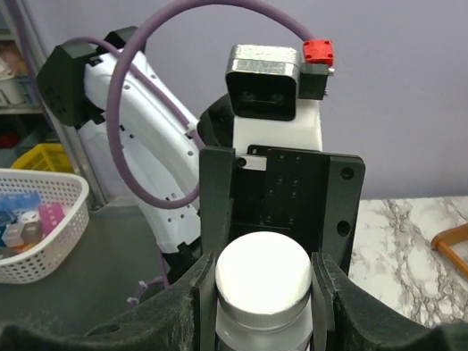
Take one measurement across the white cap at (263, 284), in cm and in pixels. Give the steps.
Actual size ~ 3.9 cm
Endpoints: (263, 232), (263, 328)
Size in pixels = 328 - 232 = 96 px
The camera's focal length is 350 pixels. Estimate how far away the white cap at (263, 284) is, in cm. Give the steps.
Distance from the camera = focal length * actual size / size in pixels = 350 * 3.9 / 96 = 14.2 cm
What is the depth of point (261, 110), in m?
0.22
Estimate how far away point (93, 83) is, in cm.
35.4
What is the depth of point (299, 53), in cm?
20.5
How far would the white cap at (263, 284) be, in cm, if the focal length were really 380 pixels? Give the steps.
Distance from the camera = focal length * actual size / size in pixels = 380 * 3.9 / 96 = 15.4 cm
